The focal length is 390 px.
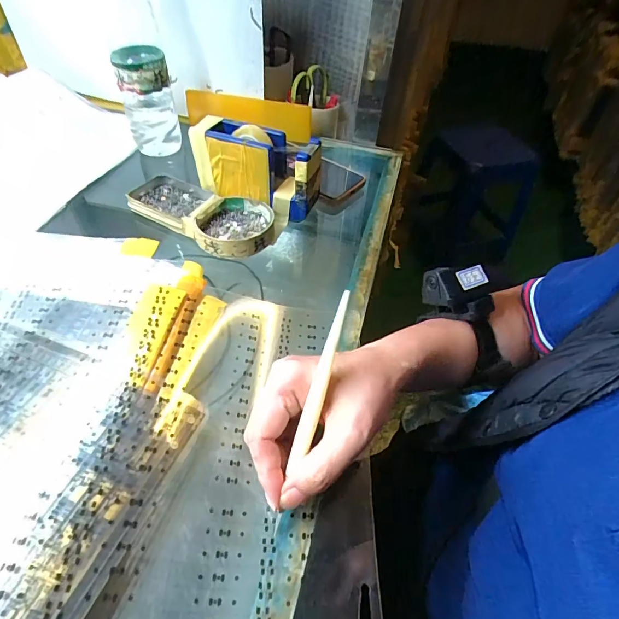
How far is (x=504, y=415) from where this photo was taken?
0.277 m

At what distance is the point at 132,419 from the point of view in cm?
24.6

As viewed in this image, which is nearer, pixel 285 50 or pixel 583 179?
pixel 285 50

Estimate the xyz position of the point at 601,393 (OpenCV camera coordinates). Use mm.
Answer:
(160, 46, 212)

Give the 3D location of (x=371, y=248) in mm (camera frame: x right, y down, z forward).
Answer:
(67, -67, 424)

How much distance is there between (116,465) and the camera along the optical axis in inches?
8.96

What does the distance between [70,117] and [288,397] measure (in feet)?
2.134

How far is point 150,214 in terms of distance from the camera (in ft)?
1.385

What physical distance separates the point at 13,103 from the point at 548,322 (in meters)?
0.755

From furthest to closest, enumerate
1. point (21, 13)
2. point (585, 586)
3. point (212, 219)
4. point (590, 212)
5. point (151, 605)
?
1. point (590, 212)
2. point (21, 13)
3. point (212, 219)
4. point (151, 605)
5. point (585, 586)

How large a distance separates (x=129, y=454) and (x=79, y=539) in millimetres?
47

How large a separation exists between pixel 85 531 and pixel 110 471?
0.031 meters

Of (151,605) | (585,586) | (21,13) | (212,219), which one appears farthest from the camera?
(21,13)

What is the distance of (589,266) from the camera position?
297 mm

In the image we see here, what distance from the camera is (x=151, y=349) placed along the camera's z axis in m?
0.278

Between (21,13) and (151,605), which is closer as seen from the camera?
(151,605)

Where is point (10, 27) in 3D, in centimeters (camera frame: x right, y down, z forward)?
(-46.5, -43.9, 60.1)

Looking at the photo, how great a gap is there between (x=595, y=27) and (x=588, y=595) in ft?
8.228

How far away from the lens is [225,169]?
42.5 centimetres

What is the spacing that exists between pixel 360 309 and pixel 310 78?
438 millimetres

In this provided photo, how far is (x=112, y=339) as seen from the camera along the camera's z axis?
275mm

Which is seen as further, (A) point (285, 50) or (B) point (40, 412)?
(A) point (285, 50)

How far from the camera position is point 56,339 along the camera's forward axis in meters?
0.277
